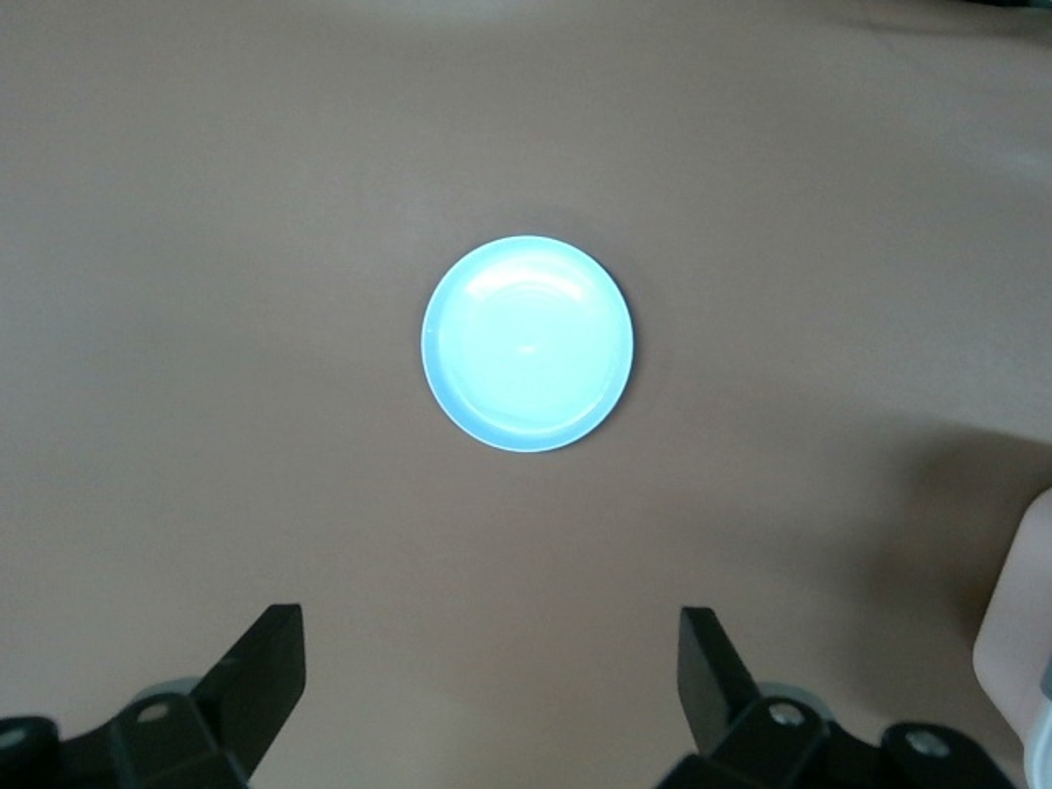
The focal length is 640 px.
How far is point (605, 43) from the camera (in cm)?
52.7
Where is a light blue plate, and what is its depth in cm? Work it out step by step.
Pixel: (528, 324)
Edge pixels: (527, 237), (527, 451)
Apparent size = 451 - 237 = 214 px
Physical size ≈ 18.5 cm
Depth = focal length × physical size / apparent size = 640 × 18.5 / 214 = 55.3 cm
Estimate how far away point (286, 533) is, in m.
0.635
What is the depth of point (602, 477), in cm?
56.6
